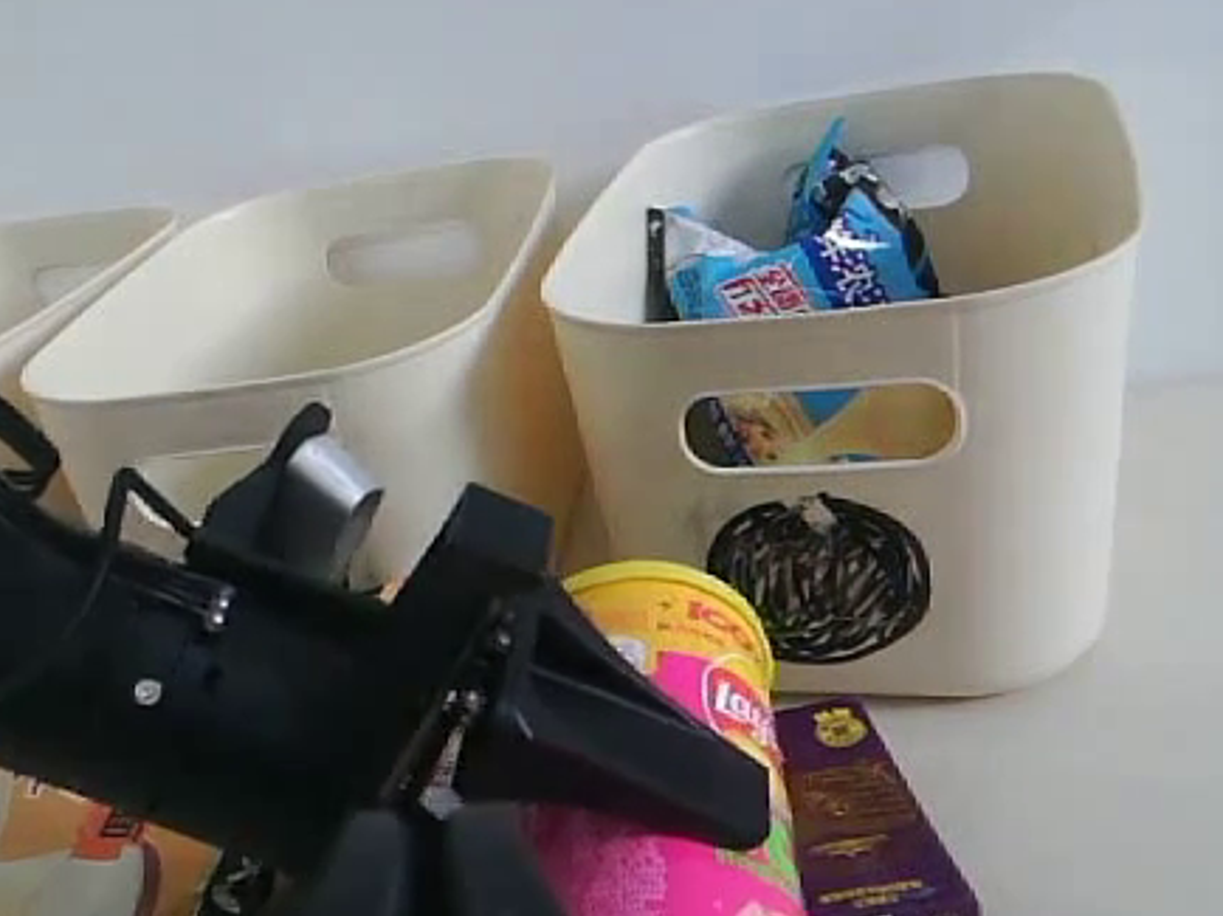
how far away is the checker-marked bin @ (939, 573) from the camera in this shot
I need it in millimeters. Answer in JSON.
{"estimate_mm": 428}

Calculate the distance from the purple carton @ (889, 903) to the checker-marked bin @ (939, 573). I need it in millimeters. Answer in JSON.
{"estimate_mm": 120}

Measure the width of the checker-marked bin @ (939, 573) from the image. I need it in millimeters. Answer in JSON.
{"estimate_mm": 157}

